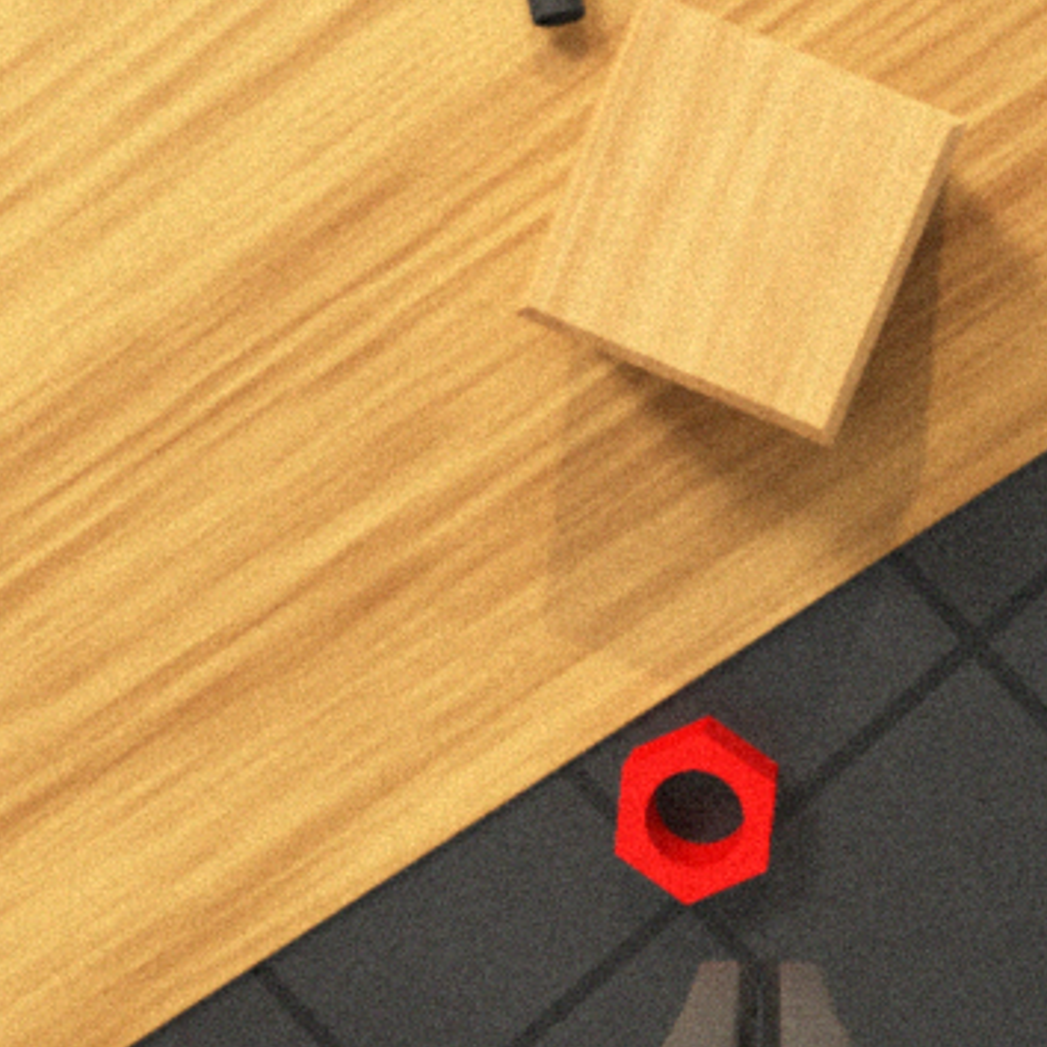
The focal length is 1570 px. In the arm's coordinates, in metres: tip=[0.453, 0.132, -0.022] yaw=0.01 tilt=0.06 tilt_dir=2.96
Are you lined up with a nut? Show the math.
Nut: at (675, 853)
Going straight down, the gripper lands at: (783, 842)
Offset right in the picture ~ -0.013 m
Offset up in the picture ~ 0.000 m
Picture right, in the arm's axes = (cos(yaw), sin(yaw)) = (cos(0.01), sin(0.01)) = (1.000, 0.010)
Picture up, in the arm's axes = (-sin(yaw), cos(yaw)) = (-0.010, 1.000)
Move = offset right * picture right + offset up * picture up = -0.013 * (1.000, 0.010) + 0.000 * (-0.010, 1.000) = (-0.013, 0.000) m
New position = tip + move = (0.453, 0.132) + (-0.013, 0.000) = (0.440, 0.132) m
Length of the move = sqrt((-0.013)**2 + 0.000**2) = 0.013 m
Lined up (within 0.02 m)? 0.013 < 0.02, so yes
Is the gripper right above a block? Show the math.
Block: at (737, 217)
Going straight down, the gripper lands at: (783, 842)
Offset right in the picture ~ -0.004 m
Offset up in the picture ~ 0.078 m
Picture right, in the arm's axes = (cos(yaw), sin(yaw)) = (cos(0.01), sin(0.01)) = (1.000, 0.010)
Picture up, in the arm's axes = (-sin(yaw), cos(yaw)) = (-0.010, 1.000)
Move = offset right * picture right + offset up * picture up = -0.004 * (1.000, 0.010) + 0.078 * (-0.010, 1.000) = (-0.005, 0.078) m
New position = tip + move = (0.453, 0.132) + (-0.005, 0.078) = (0.448, 0.210) m
Length of the move = sqrt((-0.005)**2 + 0.078**2) = 0.078 m
Lined up (within 0.02 m)? 0.078 >= 0.02, so no
